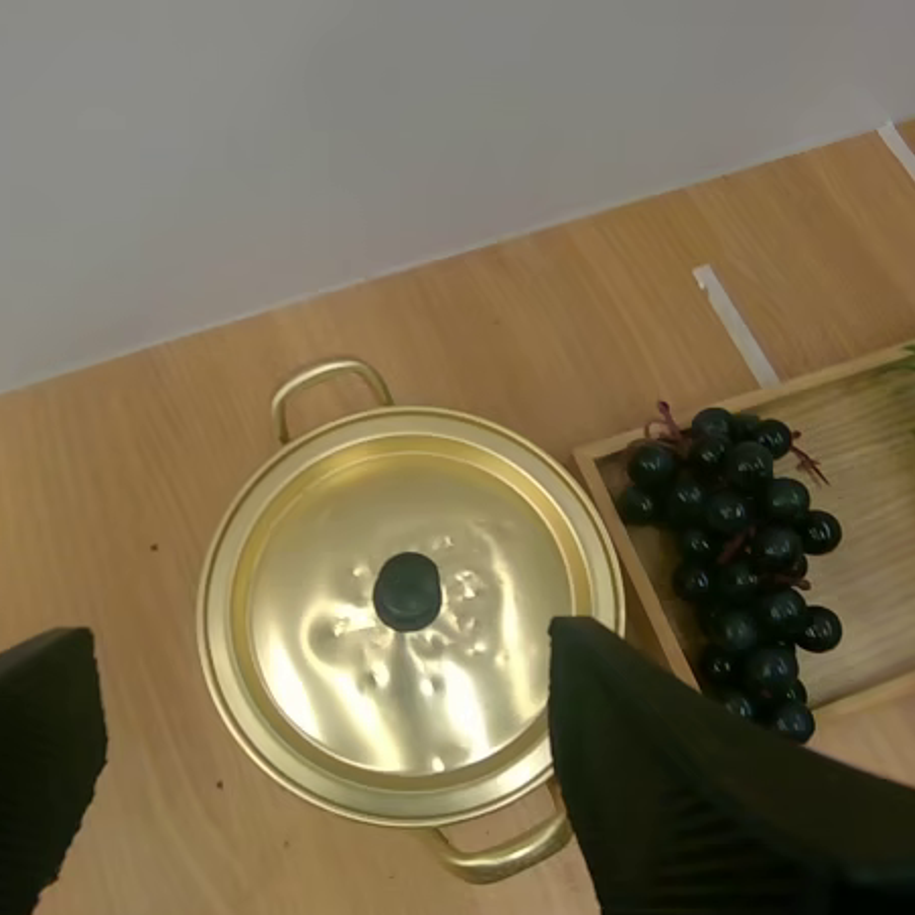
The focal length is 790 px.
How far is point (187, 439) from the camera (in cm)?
42.7
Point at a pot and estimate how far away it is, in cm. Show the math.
Location: (392, 567)
Endpoints: (330, 811), (509, 431)
Apparent size = √((509 - 330)² + (811 - 431)²) = 420 px
True size ≈ 16.9 cm
Distance from the camera = focal length · true size / apparent size = 790 · 16.9 / 420 = 31.8 cm
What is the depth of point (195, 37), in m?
0.29
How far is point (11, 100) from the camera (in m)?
0.29
